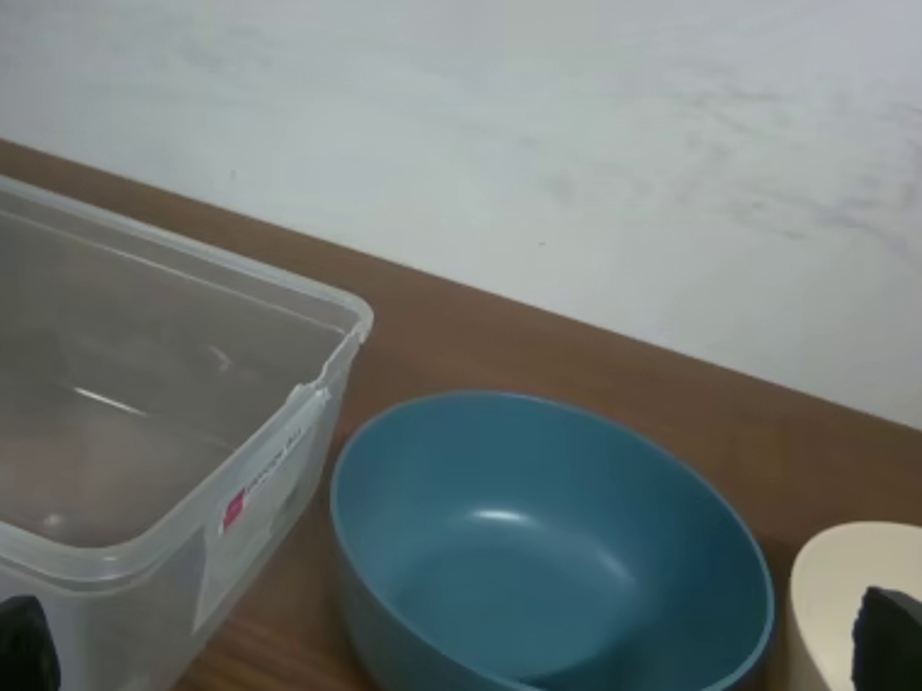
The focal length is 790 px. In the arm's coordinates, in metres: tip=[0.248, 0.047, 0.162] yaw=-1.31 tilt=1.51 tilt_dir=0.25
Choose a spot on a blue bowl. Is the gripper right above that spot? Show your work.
Blue bowl: pixel (556, 604)
Where the gripper would land: below the image
Offset right in the image ≈ 0.089 m
Offset up in the image ≈ 0.186 m
Image right, in the arm's axes = (cos(yaw), sin(yaw)) = (cos(-1.31), sin(-1.31)) = (0.258, -0.966)
Image up, in the arm's axes = (-sin(yaw), cos(yaw)) = (0.966, 0.258)
Move = offset right × image right + offset up × image up = 0.089 × (0.258, -0.966) + 0.186 × (0.966, 0.258) = (0.203, -0.038) m
Target = tip + move = (0.248, 0.047) + (0.203, -0.038) = (0.451, 0.009) m
Length of the move = √(0.203² + (-0.038)²) = 0.207 m
Lined up (within 0.02 m)? 0.207 ≥ 0.02, so no
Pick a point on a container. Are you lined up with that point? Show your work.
Container: pixel (83, 474)
Where the gripper would land: below the image
Offset right in the image ≈ -0.129 m
Offset up in the image ≈ 0.220 m
Image right, in the arm's axes = (cos(yaw), sin(yaw)) = (cos(-1.31), sin(-1.31)) = (0.258, -0.966)
Image up, in the arm's axes = (-sin(yaw), cos(yaw)) = (0.966, 0.258)
Move = offset right × image right + offset up × image up = -0.129 × (0.258, -0.966) + 0.220 × (0.966, 0.258) = (0.179, 0.181) m
Target = tip + move = (0.248, 0.047) + (0.179, 0.181) = (0.427, 0.228) m
Length of the move = √(0.179² + 0.181²) = 0.255 m
Lined up (within 0.02 m)? 0.255 ≥ 0.02, so no
